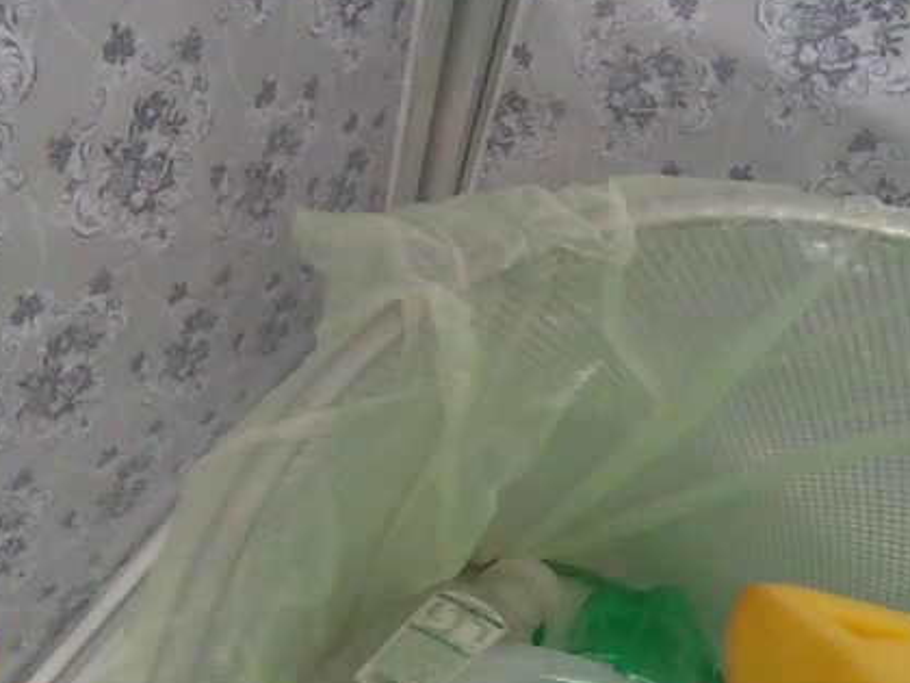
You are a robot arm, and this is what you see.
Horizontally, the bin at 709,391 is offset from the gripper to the right.
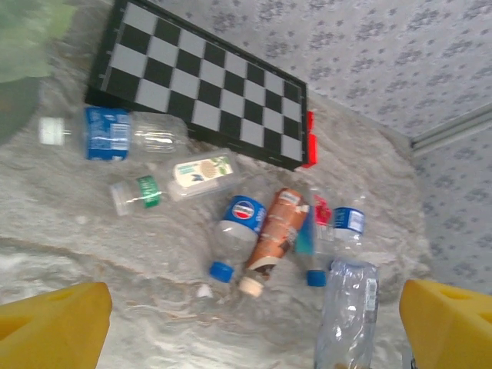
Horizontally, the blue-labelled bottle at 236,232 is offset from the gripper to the left.
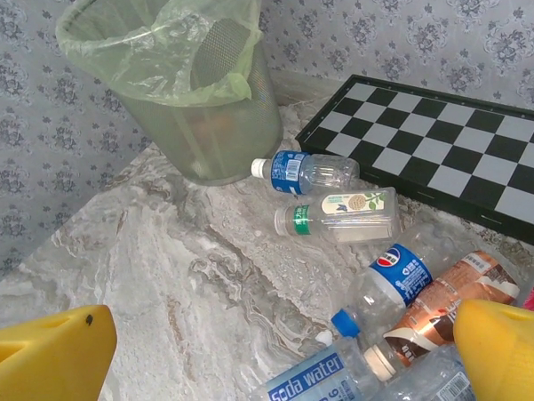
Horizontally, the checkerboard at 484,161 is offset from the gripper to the right.
